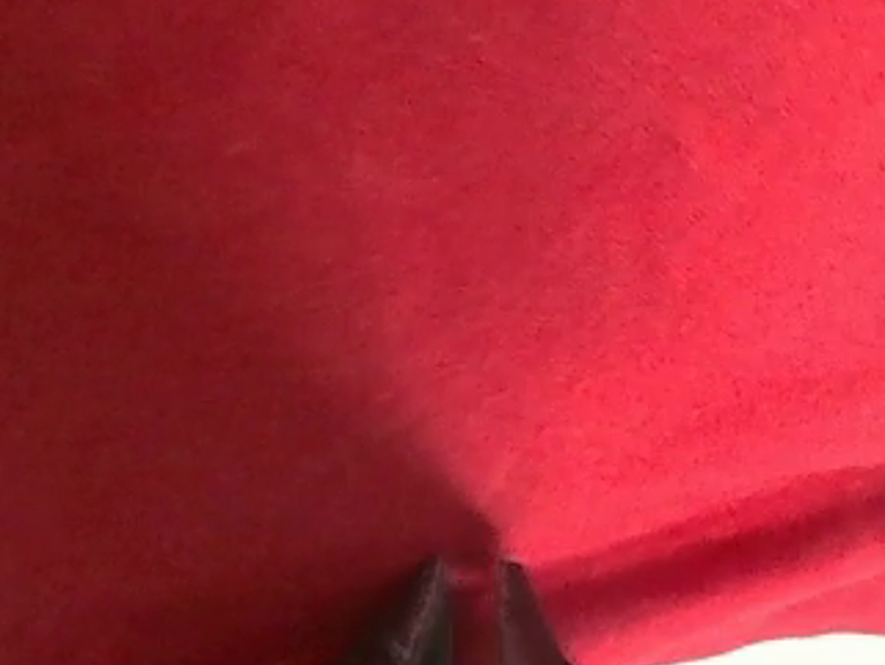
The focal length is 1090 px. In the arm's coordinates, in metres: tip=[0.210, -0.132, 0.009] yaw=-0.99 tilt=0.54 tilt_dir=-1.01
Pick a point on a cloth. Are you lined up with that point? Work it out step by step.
Cloth: at (456, 144)
Going straight down, the gripper lands at: (450, 554)
Offset right in the picture: about 0.008 m
Offset up in the picture: about 0.059 m
Picture right, in the arm's axes = (cos(yaw), sin(yaw)) = (cos(-0.99), sin(-0.99)) = (0.549, -0.836)
Picture up, in the arm's axes = (-sin(yaw), cos(yaw)) = (0.836, 0.549)
Move = offset right * picture right + offset up * picture up = 0.008 * (0.549, -0.836) + 0.059 * (0.836, 0.549) = (0.054, 0.026) m
New position = tip + move = (0.210, -0.132) + (0.054, 0.026) = (0.264, -0.106) m
Distance to move = sqrt(0.054^2 + 0.026^2) = 0.060 m
Lined up (within 0.02 m)? 0.060 >= 0.02, so no
